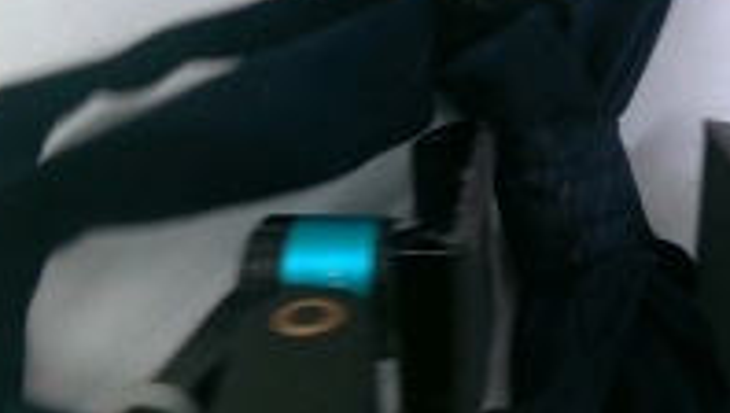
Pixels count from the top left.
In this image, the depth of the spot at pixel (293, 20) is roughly 0.111 m.
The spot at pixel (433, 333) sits 0.071 m from the camera.
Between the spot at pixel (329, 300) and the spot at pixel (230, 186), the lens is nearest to the spot at pixel (329, 300).
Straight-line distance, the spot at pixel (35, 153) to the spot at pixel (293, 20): 0.035 m.
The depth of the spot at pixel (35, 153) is 0.105 m.
